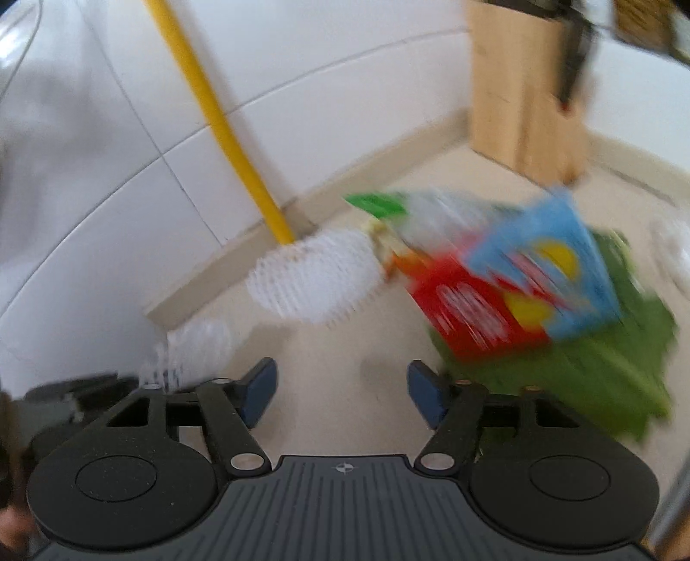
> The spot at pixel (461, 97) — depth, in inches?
16.4 inches
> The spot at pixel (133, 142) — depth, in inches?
9.2 inches
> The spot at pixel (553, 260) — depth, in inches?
5.4 inches
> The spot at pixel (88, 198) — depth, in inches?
9.2 inches
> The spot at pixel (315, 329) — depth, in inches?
11.2 inches
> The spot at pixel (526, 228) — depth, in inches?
5.5 inches
